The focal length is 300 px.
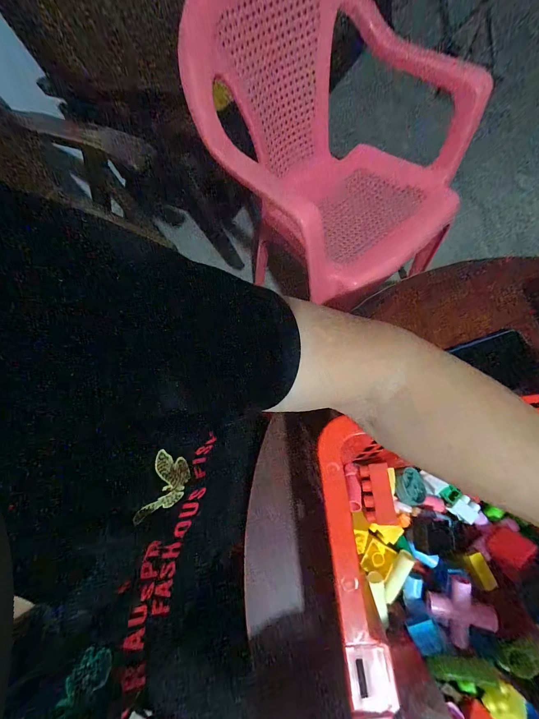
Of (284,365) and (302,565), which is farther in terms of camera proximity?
(302,565)

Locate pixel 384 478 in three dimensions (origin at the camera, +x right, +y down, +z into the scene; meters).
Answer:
(0.120, 0.124, 0.314)

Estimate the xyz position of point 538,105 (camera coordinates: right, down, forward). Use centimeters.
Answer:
(56.9, -53.8, 63.8)

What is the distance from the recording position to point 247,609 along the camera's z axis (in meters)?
0.33

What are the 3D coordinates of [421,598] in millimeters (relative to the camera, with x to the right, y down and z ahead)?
(153, 241, 304)

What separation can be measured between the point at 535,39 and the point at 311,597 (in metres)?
1.01

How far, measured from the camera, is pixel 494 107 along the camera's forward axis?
25.77 inches

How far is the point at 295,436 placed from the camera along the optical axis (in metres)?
0.38

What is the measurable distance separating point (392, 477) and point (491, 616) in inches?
5.73

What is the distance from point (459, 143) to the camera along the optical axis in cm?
70.5

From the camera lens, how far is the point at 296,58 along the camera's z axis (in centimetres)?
24.5

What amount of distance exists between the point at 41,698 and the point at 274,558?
8.98 inches

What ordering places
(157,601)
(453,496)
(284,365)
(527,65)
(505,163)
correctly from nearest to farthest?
(284,365) < (157,601) < (453,496) < (527,65) < (505,163)

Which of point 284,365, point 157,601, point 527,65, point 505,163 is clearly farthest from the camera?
point 505,163

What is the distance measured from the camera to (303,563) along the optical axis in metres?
0.34

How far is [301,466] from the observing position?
377 mm

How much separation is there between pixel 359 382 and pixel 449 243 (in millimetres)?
932

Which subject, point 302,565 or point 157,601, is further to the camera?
point 302,565

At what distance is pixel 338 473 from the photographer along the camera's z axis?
23.0 cm

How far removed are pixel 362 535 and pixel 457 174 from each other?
2.823ft

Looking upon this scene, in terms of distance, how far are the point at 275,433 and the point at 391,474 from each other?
141 millimetres

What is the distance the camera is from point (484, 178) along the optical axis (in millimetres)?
751
